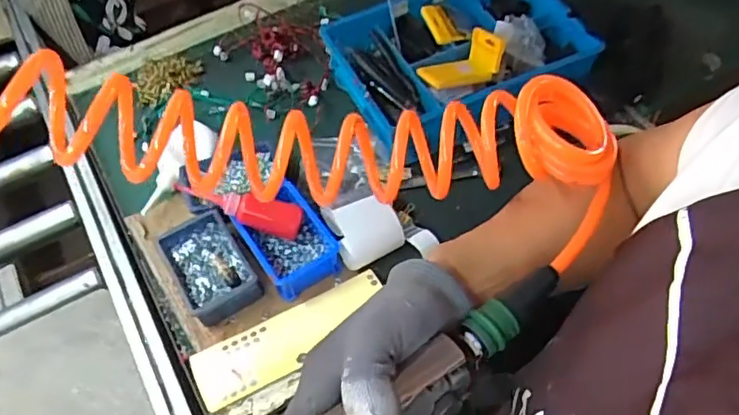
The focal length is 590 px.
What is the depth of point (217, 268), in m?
0.768
